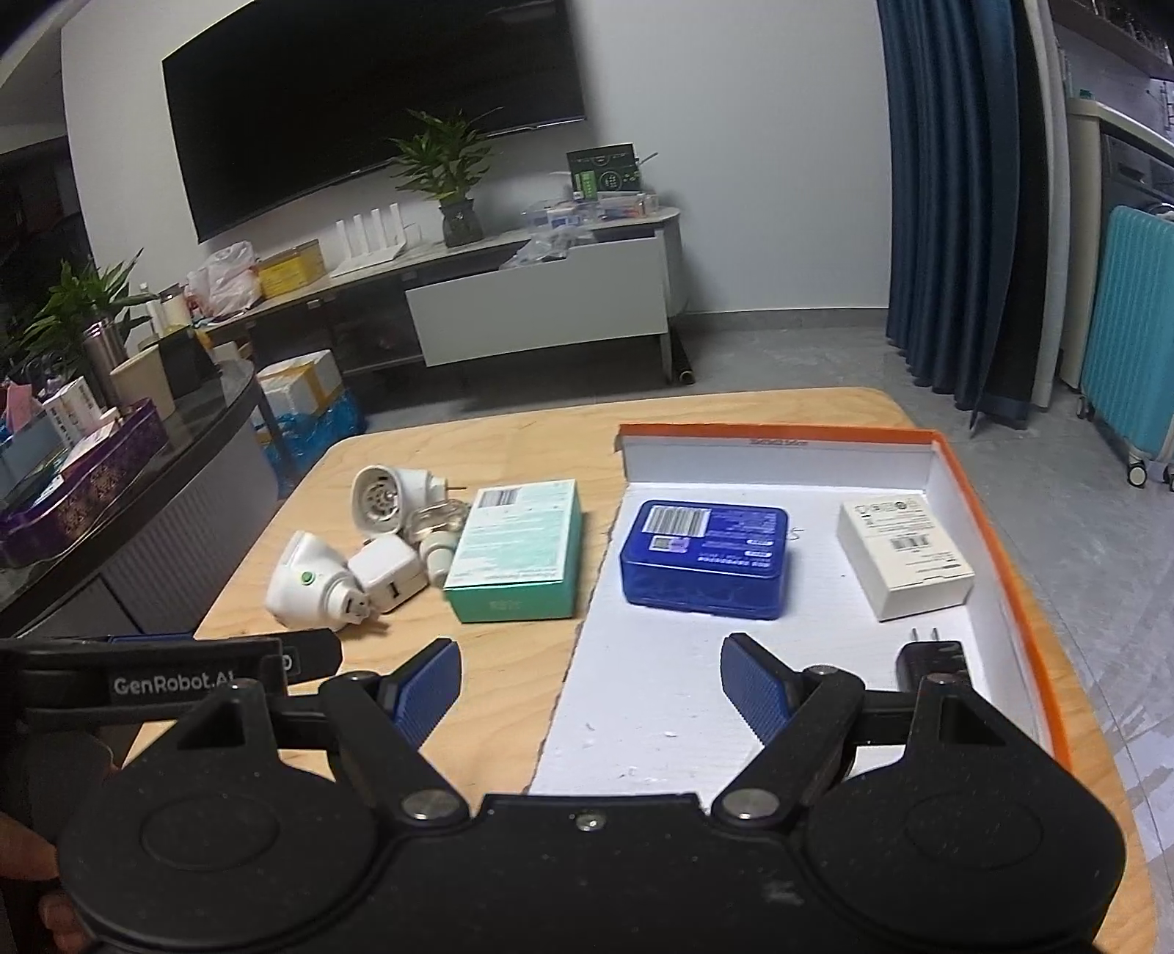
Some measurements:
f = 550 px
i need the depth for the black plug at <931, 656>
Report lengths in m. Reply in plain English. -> In camera coordinates, the black plug at <931, 656> has a depth of 0.210 m.
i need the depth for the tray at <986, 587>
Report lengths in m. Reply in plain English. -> In camera coordinates, the tray at <986, 587> has a depth of 0.228 m.
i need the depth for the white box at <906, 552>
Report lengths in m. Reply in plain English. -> In camera coordinates, the white box at <906, 552> has a depth of 0.259 m.
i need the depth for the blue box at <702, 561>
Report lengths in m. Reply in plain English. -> In camera coordinates, the blue box at <702, 561> has a depth of 0.273 m.
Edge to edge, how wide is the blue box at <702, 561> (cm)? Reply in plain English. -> To grasp the blue box at <702, 561>, the gripper must open about 8.5 cm.
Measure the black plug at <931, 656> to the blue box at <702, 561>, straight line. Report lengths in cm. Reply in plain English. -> The Euclidean distance from the black plug at <931, 656> to the blue box at <702, 561> measures 12.5 cm.
